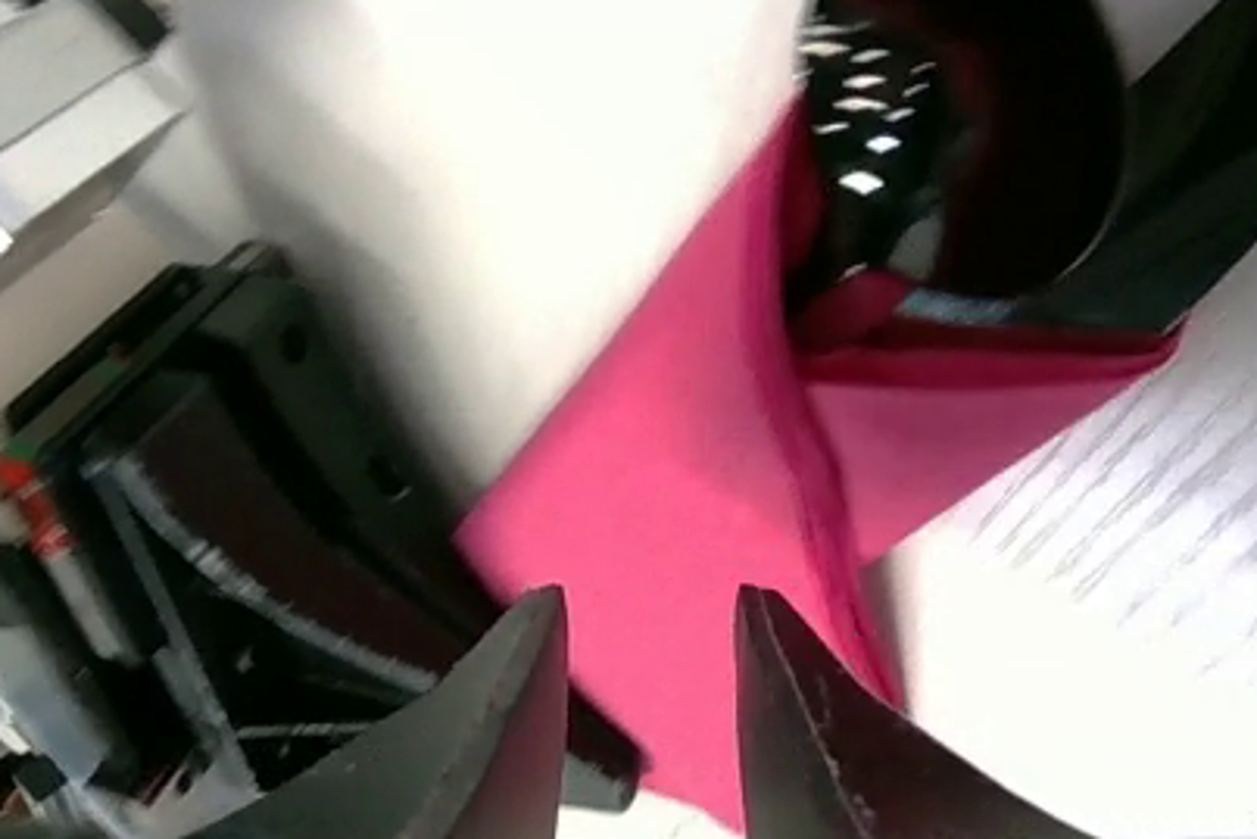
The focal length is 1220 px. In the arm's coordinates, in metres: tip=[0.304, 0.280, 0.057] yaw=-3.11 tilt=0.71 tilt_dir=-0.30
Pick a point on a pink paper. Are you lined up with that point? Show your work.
Pink paper: pixel (712, 460)
Going straight down, the gripper lands at: (790, 495)
Offset right in the picture ≈ -0.017 m
Offset up in the picture ≈ -0.005 m (measured parallel to the ground, though from here the point appears above the landing spot)
Picture right, in the arm's axes = (cos(yaw), sin(yaw)) = (cos(-3.11), sin(-3.11)) = (-1.000, -0.032)
Picture up, in the arm's axes = (-sin(yaw), cos(yaw)) = (0.032, -1.000)
Move = offset right × picture right + offset up × picture up = -0.017 × (-1.000, -0.032) + (-0.005) × (0.032, -1.000) = (0.017, 0.006) m
New position = tip + move = (0.304, 0.280) + (0.017, 0.006) = (0.321, 0.286) m
Length of the move = √(0.017² + 0.006²) = 0.018 m
Lined up (within 0.02 m)? 0.018 < 0.02, so yes
